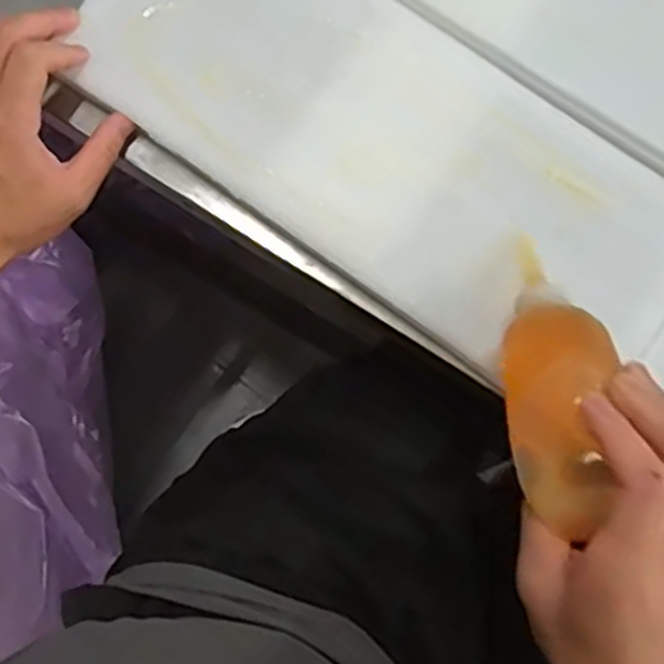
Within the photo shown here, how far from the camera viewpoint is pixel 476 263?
473mm

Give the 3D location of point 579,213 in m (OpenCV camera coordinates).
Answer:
(0.150, -0.072, 0.473)

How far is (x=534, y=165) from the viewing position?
47.8 centimetres

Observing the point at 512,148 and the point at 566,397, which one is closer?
the point at 566,397

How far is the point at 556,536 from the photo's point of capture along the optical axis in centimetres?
35.6

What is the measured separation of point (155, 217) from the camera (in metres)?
1.14

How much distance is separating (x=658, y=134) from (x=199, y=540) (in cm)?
37.4

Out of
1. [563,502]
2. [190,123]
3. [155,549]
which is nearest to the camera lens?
[563,502]

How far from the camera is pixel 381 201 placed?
18.61 inches

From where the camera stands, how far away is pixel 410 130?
0.47 metres

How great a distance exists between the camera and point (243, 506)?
511mm

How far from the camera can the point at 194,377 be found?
1197 millimetres

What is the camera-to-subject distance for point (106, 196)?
1103 millimetres

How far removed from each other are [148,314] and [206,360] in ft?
0.37

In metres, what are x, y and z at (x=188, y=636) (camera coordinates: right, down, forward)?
(-0.078, 0.164, 0.435)

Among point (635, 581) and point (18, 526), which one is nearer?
point (635, 581)

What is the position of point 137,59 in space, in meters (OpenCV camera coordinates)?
(-0.116, -0.162, 0.449)

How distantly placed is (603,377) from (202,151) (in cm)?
25.1

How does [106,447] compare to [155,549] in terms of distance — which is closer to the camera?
[155,549]

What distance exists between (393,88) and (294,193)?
91 mm

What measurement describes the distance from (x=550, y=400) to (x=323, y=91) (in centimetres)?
22.9

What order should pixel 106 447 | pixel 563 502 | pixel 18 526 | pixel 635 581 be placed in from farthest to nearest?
pixel 106 447 > pixel 18 526 > pixel 563 502 > pixel 635 581

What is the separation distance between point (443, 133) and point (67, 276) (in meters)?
0.36
